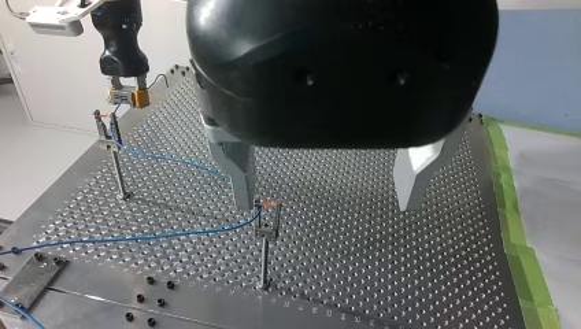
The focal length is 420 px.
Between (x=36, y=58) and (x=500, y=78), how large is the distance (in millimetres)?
1801

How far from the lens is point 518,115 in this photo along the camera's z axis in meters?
1.152

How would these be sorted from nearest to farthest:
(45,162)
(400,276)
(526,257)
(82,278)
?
(82,278) → (400,276) → (526,257) → (45,162)

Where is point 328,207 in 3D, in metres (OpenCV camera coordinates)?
(0.059, 0.055, 0.750)

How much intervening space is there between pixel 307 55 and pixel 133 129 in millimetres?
889

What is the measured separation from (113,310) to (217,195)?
26.2cm

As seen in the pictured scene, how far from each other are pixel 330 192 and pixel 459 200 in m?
0.245

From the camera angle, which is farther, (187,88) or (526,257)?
(187,88)

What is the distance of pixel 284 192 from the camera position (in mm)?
771

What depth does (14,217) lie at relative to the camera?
5.146 ft

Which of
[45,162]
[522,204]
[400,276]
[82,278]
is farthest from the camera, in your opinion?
[45,162]

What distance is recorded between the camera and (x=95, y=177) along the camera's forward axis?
76.0 cm

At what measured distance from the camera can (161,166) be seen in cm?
80.2

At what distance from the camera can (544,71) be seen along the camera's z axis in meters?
1.206

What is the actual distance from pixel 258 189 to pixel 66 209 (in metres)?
0.322

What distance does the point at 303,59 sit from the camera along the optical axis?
0.076 m

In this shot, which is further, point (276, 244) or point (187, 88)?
point (187, 88)

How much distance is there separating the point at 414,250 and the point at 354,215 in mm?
117

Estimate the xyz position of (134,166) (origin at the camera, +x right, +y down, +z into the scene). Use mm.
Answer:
(-305, -21, 796)

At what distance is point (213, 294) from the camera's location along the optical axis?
593mm

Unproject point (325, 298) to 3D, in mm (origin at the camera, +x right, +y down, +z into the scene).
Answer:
(44, 175, 603)

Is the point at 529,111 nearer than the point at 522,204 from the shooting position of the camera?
No

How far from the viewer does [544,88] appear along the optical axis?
46.89 inches
